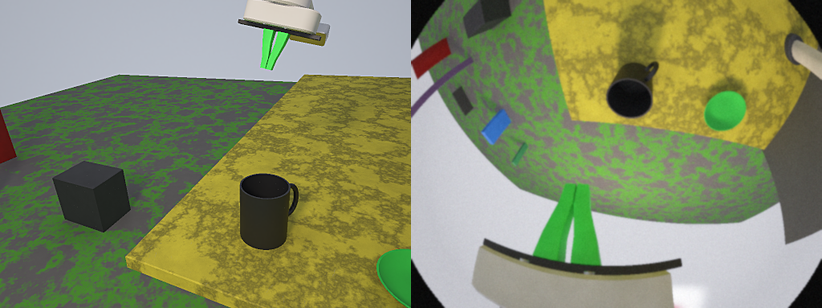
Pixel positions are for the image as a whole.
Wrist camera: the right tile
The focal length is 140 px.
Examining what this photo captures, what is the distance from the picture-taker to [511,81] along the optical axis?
42.10 inches

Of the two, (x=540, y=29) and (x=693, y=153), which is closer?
(x=540, y=29)

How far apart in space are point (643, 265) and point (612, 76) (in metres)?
0.37

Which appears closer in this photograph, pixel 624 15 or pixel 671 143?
pixel 624 15

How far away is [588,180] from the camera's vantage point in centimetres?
244.5

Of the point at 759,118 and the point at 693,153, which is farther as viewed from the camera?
the point at 693,153

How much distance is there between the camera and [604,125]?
1363 millimetres

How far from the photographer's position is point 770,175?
133.1 cm

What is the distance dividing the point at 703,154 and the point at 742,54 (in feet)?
4.59

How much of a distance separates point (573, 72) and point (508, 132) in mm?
2187

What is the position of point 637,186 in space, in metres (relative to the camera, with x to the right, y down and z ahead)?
(0.345, 0.528, 2.268)

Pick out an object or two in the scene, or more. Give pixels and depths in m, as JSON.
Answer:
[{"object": "mug", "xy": [632, 91], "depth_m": 0.349}, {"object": "bowl", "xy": [725, 110], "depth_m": 0.313}]

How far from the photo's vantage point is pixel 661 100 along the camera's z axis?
0.35m

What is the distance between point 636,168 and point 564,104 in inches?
45.95

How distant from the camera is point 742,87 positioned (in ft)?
0.80

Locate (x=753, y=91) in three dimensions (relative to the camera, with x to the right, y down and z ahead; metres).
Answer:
(0.374, -0.172, 0.235)

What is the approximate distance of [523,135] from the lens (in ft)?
5.84

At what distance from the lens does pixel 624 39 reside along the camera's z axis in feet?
0.81
